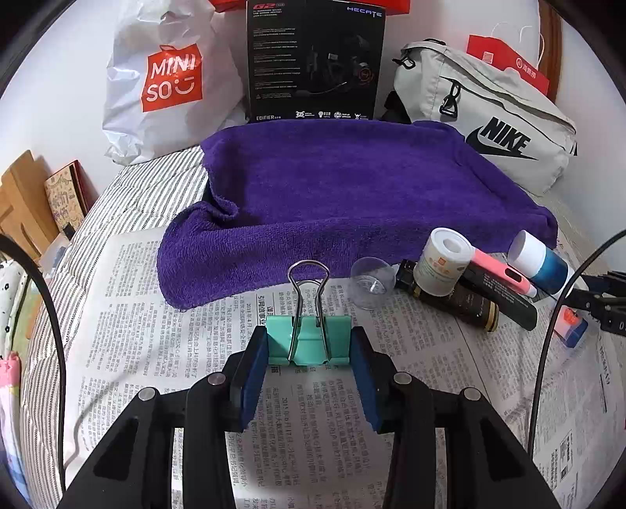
* **distance camera to the point at (438, 336):** 12.6cm
* **the point at (141, 252) camera range:** 15.9cm
* **depth order the point at (412, 295) vs the point at (398, 213) - farther:** The point at (398, 213)
